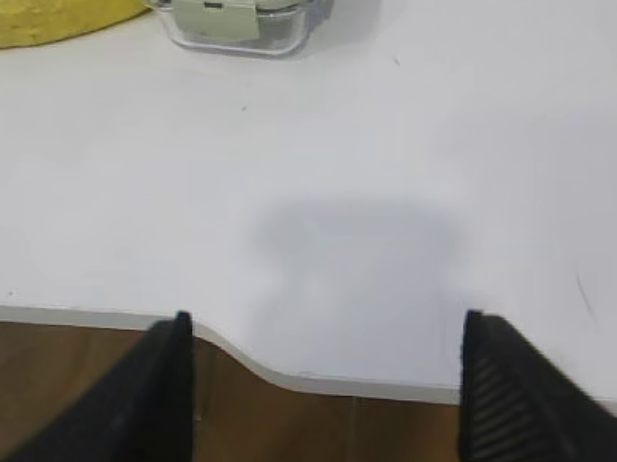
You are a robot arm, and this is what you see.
[request] Work out how far the gripper fingertips are from the banana at (40, 5). Tell me briefly.
[reply] The Euclidean distance from the gripper fingertips to the banana at (40, 5) is 38.9 centimetres.
